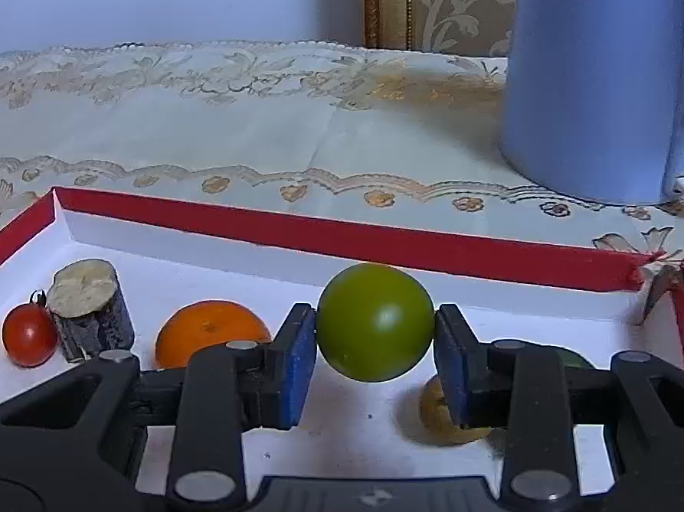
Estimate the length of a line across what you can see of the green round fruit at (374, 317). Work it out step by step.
Physical size ~ 2.9 cm
Endpoints: (374, 264), (374, 381)
Size in pixels = 381 - 264 = 117 px
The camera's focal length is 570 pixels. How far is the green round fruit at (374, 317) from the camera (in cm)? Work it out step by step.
Depth = focal length * physical size / size in pixels = 570 * 2.9 / 117 = 14.1 cm
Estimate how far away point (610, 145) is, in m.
0.32
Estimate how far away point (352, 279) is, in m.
0.14
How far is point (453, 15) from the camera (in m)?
0.85
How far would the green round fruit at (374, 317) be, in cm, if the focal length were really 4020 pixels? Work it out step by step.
Depth = focal length * physical size / size in pixels = 4020 * 2.9 / 117 = 99.6 cm
